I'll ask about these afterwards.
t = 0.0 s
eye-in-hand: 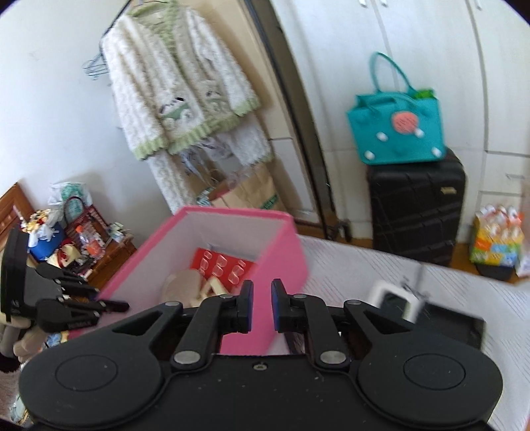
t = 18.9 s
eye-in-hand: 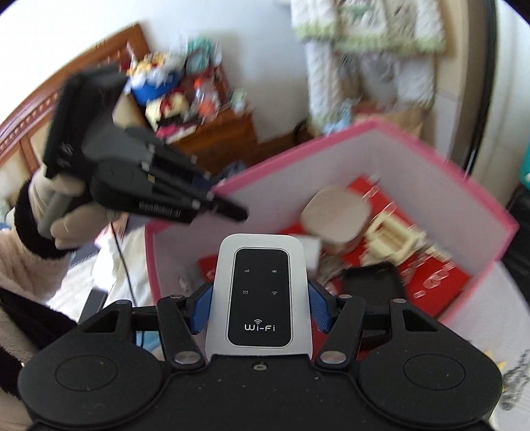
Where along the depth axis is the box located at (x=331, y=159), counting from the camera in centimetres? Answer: 27.2 cm.
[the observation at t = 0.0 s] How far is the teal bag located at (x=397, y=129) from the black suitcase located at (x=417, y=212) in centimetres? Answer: 29.1 cm.
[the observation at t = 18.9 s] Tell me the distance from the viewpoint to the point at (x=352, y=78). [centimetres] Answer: 110.2 cm.
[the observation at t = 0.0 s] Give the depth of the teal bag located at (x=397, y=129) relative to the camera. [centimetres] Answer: 60.6 cm.
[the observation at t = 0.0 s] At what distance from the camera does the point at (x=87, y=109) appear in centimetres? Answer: 101.8 cm.
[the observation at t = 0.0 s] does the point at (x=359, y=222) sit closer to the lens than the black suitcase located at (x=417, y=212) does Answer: No.
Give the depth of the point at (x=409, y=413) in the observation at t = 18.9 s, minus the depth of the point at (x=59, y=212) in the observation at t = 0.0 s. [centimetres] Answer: -87.7 cm.
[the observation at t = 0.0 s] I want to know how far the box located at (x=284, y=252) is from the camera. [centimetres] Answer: 27.7 cm.
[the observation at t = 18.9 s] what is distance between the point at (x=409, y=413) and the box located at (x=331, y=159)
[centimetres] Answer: 27.4 cm.
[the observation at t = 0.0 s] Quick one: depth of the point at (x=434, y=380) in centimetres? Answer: 4.0 cm.
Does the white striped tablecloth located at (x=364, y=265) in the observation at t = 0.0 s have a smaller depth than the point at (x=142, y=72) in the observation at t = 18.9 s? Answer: Yes.
